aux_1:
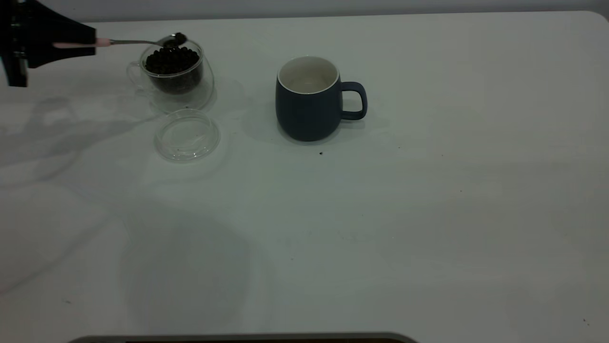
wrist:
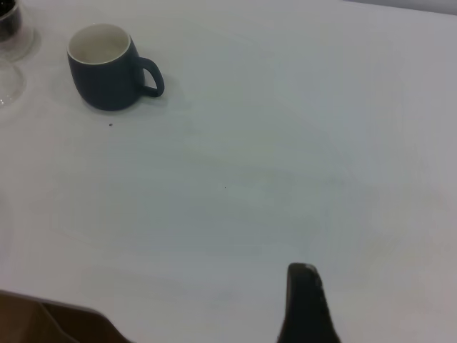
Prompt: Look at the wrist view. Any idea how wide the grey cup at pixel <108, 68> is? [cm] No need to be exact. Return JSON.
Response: {"value_cm": 9}

